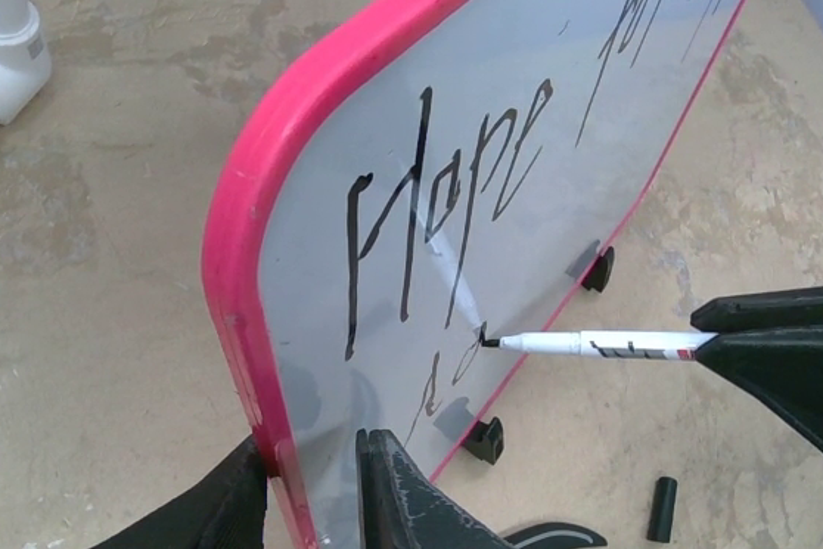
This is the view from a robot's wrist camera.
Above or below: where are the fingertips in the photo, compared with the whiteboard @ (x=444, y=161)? Below
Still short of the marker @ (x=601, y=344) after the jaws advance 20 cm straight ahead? Nope
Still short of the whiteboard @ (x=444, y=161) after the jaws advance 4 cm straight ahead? Nope
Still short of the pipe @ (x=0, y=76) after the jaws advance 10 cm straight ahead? Yep
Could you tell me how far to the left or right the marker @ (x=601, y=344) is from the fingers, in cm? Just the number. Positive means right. 9.7
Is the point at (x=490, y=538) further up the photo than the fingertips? Nope
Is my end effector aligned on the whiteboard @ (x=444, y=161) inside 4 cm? Nope
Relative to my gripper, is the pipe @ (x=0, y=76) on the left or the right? left
